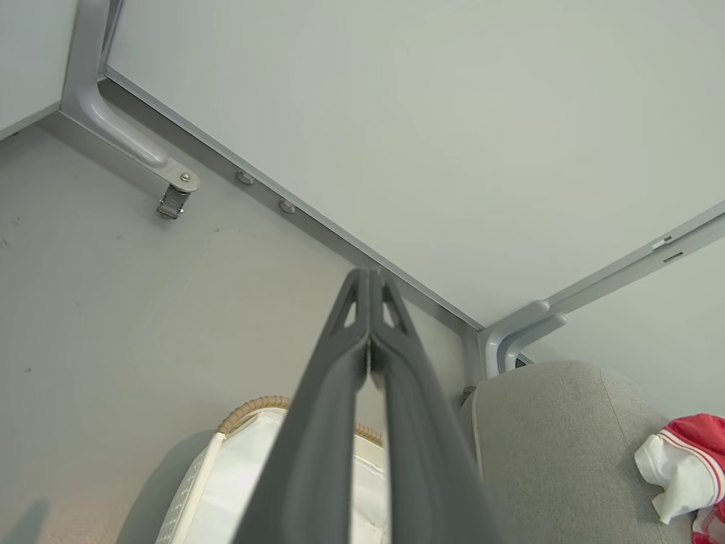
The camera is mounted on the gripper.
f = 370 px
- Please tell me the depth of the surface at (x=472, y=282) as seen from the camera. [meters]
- About 0.862m
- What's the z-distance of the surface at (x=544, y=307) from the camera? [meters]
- About 0.864m
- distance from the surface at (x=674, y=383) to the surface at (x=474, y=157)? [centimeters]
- About 93.4cm
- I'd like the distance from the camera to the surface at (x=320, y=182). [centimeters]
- About 73.8cm
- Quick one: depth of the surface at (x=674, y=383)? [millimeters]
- About 1007mm
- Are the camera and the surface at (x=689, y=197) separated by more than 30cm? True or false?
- True
